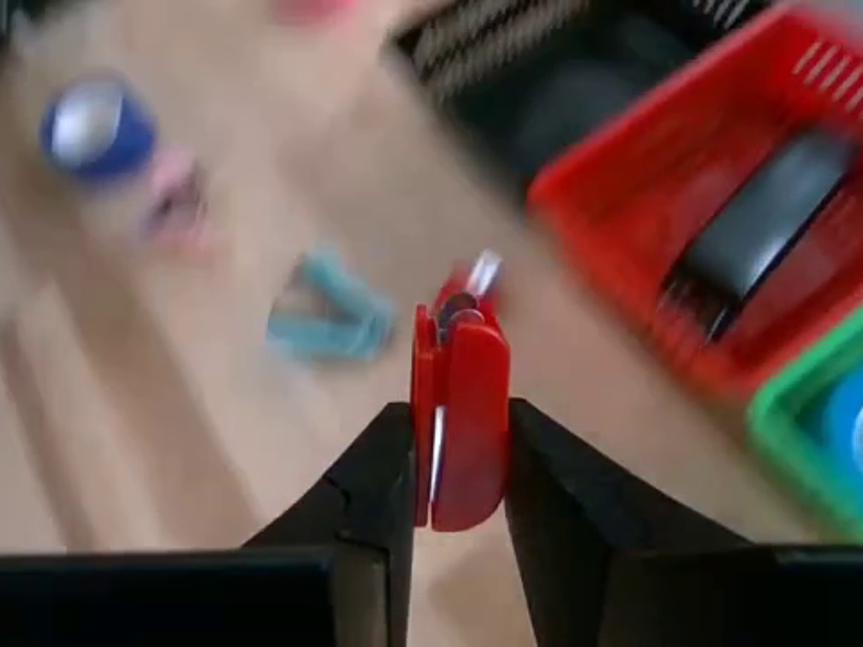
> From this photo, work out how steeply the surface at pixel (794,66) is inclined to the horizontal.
~79 deg
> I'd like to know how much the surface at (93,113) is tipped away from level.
~11 deg
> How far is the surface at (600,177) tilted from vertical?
~8 deg
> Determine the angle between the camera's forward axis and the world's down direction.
~24 deg
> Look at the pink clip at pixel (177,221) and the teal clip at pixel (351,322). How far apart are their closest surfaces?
~2.3 inches
